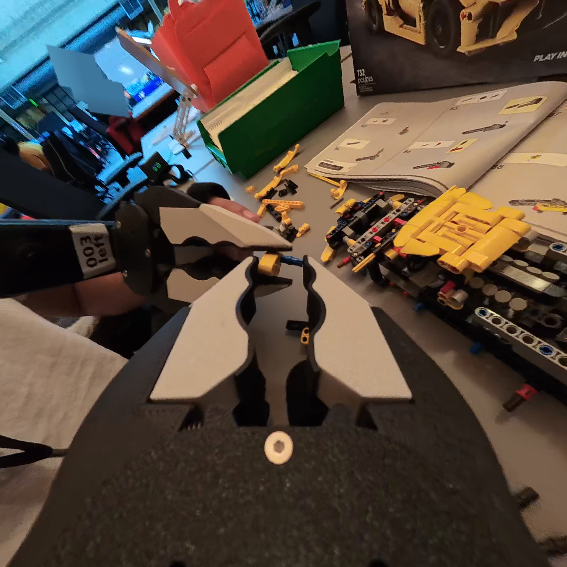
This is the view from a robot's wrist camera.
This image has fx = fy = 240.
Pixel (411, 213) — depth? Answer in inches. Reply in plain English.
Pixel (411, 213) sits about 9.4 in away.
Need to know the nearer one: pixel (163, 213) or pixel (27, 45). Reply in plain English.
Pixel (163, 213) sits closer.
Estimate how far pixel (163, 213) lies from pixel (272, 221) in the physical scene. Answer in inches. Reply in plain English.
Straight line: 9.0 in.
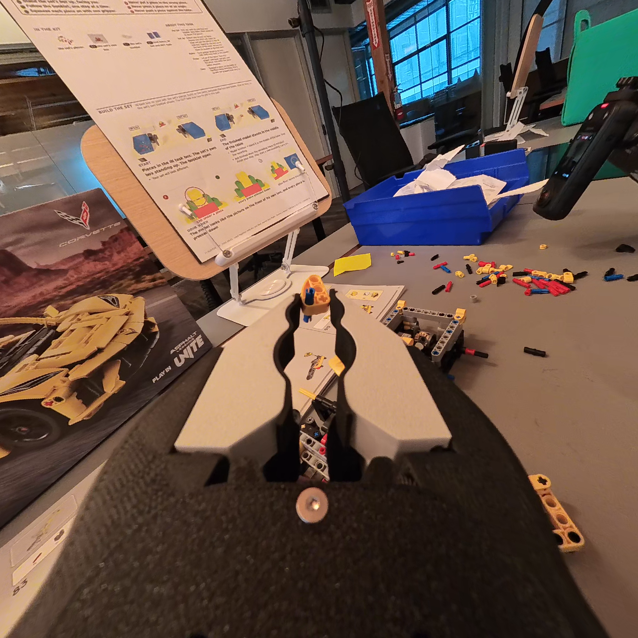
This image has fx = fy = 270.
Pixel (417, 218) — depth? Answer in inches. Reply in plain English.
Pixel (417, 218) sits about 19.6 in away.
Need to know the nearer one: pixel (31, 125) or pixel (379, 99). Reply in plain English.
Pixel (379, 99) sits closer.
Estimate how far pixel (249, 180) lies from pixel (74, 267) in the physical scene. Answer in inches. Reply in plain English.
Straight line: 10.8 in.
